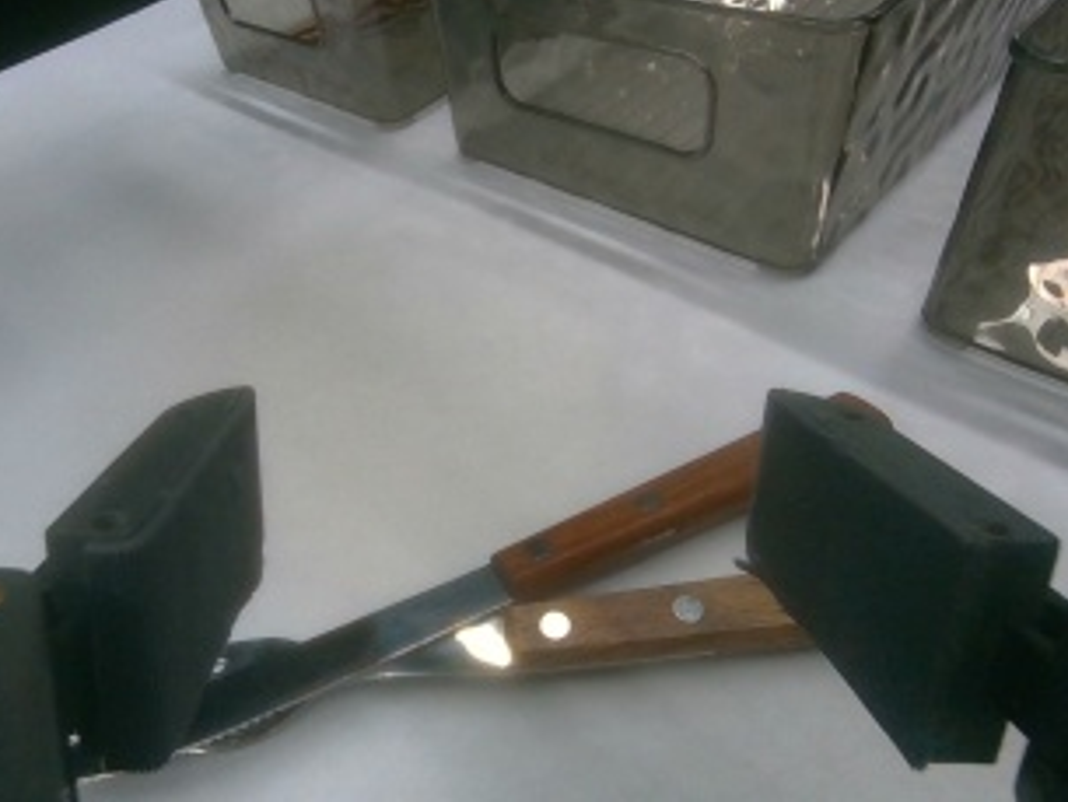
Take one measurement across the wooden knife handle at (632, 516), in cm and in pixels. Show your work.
True size ~ 1.3 cm
Endpoints: (623, 496), (649, 550)
Size in pixels = sqrt((649 - 623)**2 + (550 - 496)**2) = 60 px
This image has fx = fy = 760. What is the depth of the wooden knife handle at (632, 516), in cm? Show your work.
Distance = focal length * true size / size in pixels = 760 * 1.3 / 60 = 16.5 cm
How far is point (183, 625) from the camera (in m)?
0.074
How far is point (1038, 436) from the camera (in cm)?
17.9
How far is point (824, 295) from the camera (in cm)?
22.2
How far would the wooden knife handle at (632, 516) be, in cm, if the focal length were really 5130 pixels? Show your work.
Distance = focal length * true size / size in pixels = 5130 * 1.3 / 60 = 111.2 cm
